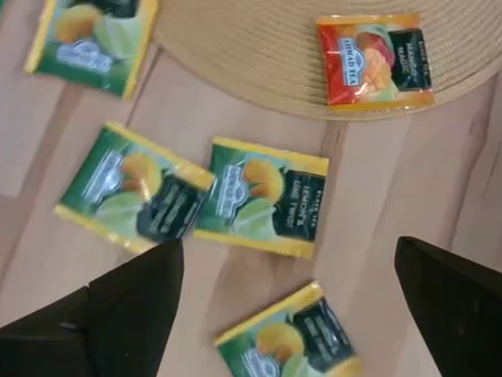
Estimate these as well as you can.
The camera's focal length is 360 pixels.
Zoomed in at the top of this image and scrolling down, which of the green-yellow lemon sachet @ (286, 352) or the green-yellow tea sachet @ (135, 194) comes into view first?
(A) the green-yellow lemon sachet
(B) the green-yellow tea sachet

B

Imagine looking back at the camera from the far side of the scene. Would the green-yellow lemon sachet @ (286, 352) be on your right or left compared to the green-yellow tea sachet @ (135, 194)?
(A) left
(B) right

A

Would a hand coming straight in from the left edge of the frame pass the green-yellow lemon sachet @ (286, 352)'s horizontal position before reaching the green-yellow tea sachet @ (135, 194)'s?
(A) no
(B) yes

A

